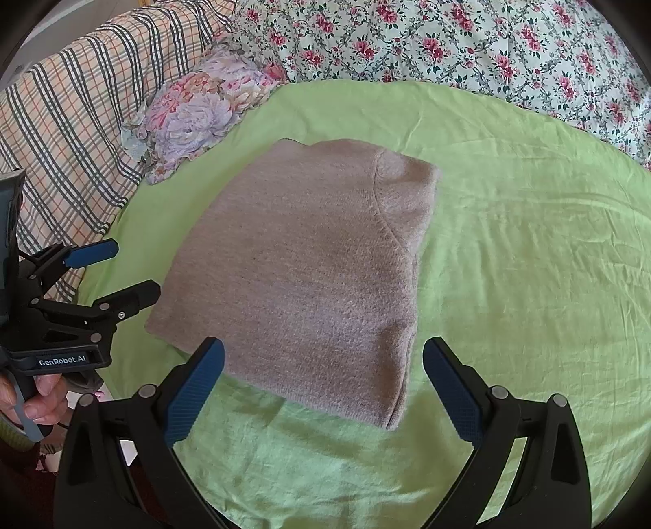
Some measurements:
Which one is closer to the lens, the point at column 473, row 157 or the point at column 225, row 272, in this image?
point at column 225, row 272
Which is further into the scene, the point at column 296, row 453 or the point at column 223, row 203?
point at column 223, row 203
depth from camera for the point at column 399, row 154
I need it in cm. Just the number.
25.0
